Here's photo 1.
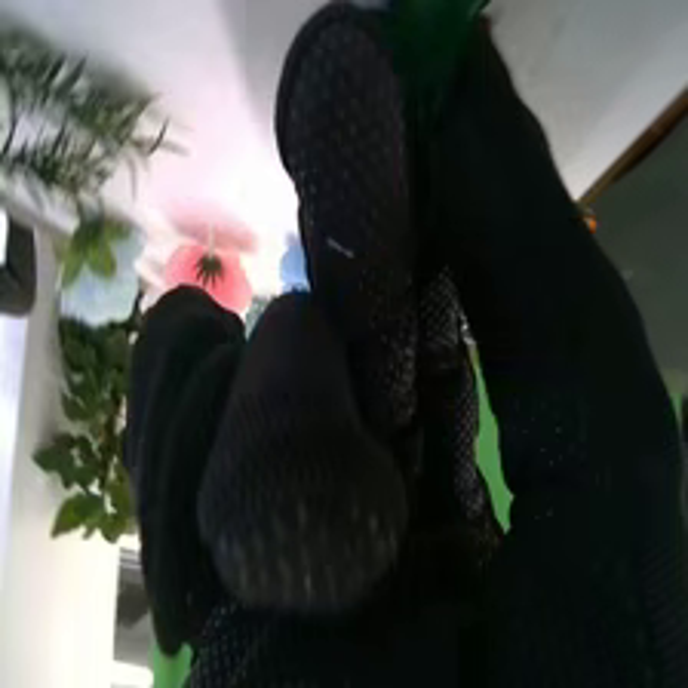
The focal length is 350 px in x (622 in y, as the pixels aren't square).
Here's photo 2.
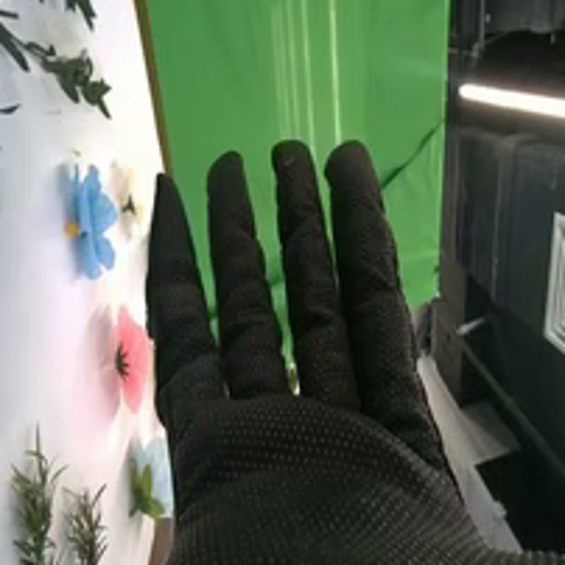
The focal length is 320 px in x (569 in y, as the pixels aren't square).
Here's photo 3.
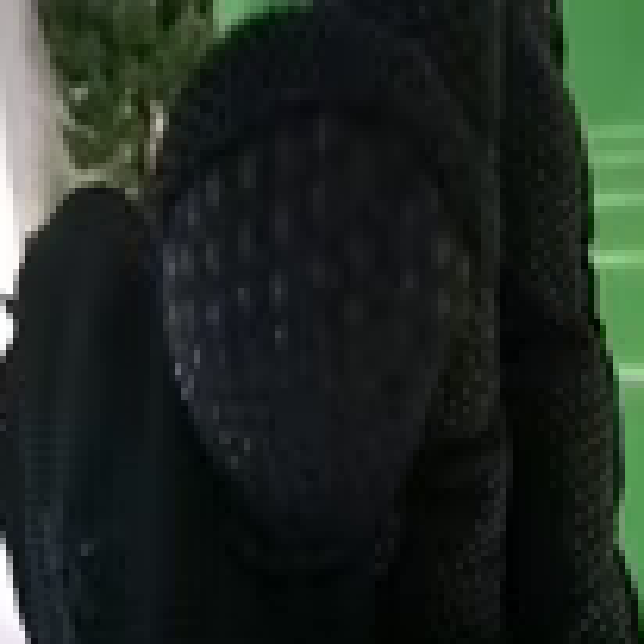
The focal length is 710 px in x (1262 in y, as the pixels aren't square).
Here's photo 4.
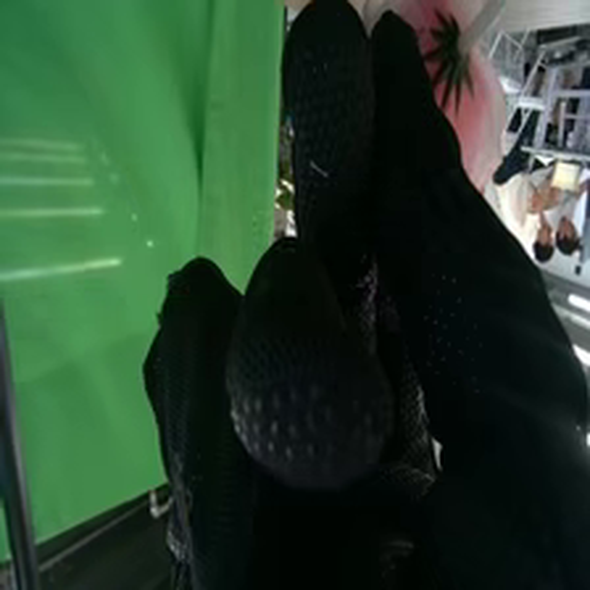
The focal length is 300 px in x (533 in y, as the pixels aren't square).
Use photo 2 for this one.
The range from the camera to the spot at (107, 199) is 0.29 m.
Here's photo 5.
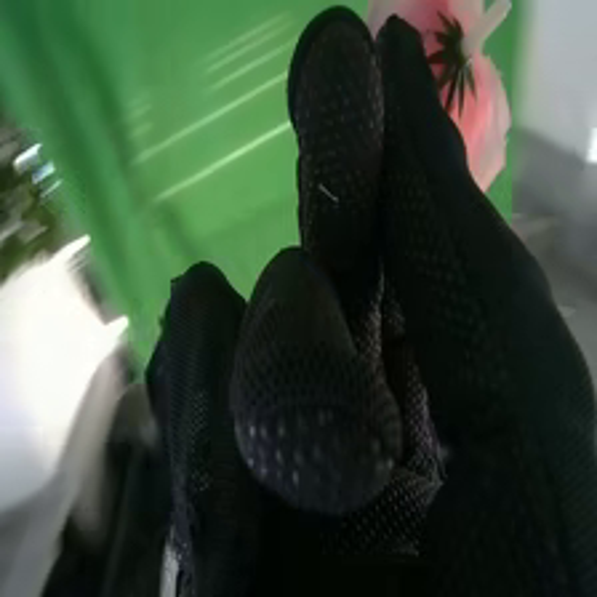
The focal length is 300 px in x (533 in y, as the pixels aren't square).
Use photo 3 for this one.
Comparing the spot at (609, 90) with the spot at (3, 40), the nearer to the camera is the spot at (609, 90).
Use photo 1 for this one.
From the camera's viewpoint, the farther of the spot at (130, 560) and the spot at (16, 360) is the spot at (130, 560).
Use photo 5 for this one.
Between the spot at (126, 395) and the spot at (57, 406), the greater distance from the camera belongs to the spot at (126, 395).
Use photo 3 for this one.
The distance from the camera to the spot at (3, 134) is 2.70 m.
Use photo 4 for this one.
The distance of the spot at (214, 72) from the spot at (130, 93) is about 0.26 m.
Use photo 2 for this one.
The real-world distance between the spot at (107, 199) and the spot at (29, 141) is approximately 0.07 m.
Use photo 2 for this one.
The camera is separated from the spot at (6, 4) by 0.21 m.
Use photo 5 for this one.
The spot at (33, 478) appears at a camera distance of 2.44 m.
